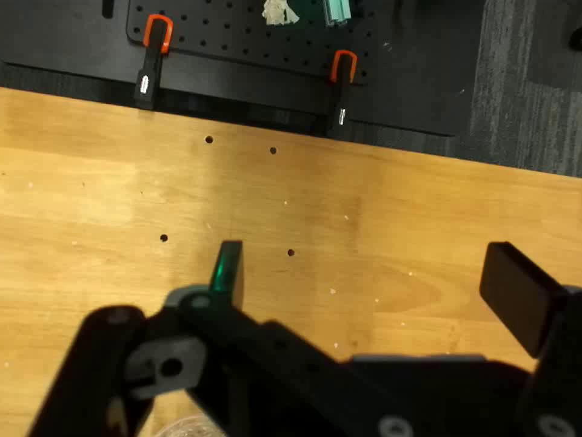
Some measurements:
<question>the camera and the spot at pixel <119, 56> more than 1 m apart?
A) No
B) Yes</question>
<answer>A</answer>
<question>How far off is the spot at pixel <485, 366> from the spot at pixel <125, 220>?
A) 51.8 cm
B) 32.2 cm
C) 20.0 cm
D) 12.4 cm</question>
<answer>A</answer>
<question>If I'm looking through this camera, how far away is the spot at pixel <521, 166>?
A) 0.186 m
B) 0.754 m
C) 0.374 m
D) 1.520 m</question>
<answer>D</answer>
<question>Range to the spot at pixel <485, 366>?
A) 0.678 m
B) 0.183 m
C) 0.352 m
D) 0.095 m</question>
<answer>D</answer>
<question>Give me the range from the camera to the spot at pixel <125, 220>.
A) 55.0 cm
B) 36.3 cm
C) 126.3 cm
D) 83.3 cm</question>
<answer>A</answer>
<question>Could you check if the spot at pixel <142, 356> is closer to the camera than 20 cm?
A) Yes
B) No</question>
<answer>A</answer>
